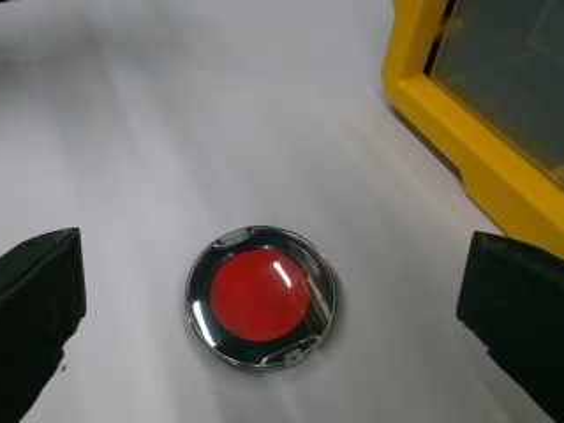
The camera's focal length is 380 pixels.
(1) Edge to edge, how wide is the small round red-centred metal-rimmed disc @ [259, 295]?
Solution: About 3.9 cm
